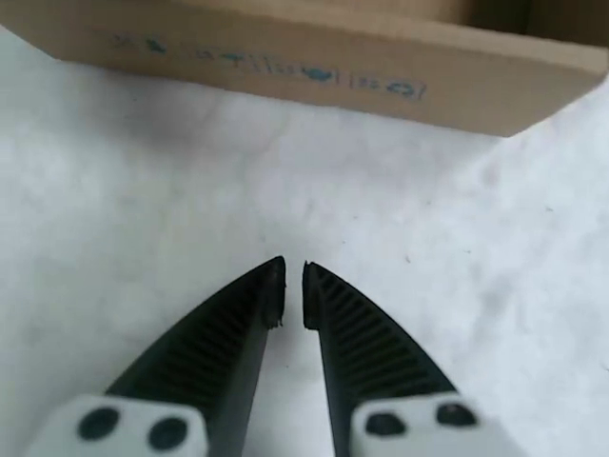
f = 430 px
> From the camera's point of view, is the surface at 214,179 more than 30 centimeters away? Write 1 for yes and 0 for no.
0
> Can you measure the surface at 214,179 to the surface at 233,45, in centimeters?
5.1 centimeters
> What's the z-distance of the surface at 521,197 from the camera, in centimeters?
14.2 centimeters
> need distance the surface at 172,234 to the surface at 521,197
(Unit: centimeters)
11.7 centimeters
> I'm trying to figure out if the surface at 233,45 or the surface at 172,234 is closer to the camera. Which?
The surface at 233,45
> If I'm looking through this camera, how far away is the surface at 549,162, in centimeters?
14.3 centimeters
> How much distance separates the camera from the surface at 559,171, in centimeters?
14.2 centimeters
